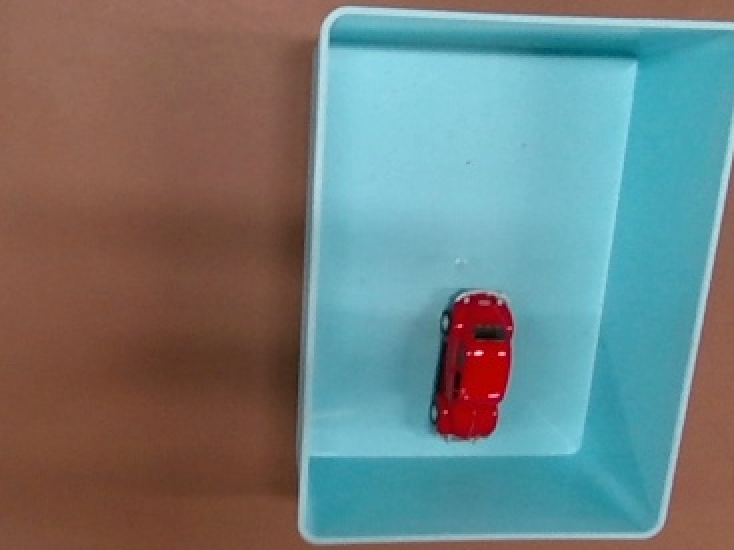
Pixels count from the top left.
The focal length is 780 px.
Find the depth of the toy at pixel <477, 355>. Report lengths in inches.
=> About 20.8 inches.
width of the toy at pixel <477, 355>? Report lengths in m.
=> Around 0.050 meters across.
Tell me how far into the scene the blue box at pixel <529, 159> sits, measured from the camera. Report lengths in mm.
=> Estimated at 530 millimeters.
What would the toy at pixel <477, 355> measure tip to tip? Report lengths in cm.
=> 10.8 centimeters.
